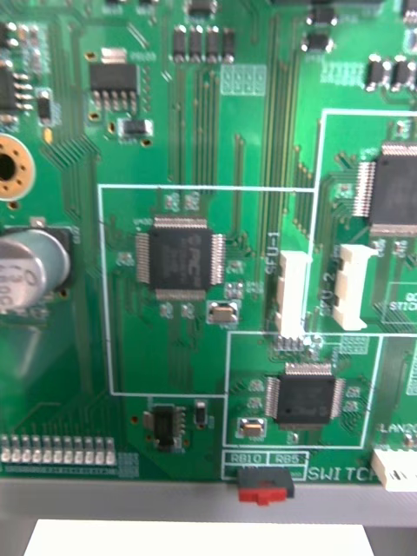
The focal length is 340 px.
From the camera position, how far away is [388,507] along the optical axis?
0.224 feet

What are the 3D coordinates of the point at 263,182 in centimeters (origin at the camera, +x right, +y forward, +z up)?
(0.9, 5.1, 1.4)

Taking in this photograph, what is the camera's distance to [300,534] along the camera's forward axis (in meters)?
0.253

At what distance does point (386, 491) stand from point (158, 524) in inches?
9.75

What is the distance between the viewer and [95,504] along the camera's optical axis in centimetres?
6.8

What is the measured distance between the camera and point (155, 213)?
0.052 metres

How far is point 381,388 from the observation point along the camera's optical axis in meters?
0.061

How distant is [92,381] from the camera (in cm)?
6.0

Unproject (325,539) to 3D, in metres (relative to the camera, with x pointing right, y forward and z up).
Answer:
(0.091, 0.252, -0.195)

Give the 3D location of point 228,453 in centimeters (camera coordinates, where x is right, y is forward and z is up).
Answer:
(0.5, 6.5, -3.3)

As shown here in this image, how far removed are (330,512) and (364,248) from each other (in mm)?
55

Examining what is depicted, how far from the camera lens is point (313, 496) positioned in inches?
2.66

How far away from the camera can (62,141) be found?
4.9 centimetres

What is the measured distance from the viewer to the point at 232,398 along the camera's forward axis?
2.41 inches

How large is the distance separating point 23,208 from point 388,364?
0.066 meters

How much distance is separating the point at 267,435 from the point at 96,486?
3.5 centimetres

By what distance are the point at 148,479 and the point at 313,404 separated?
35 mm
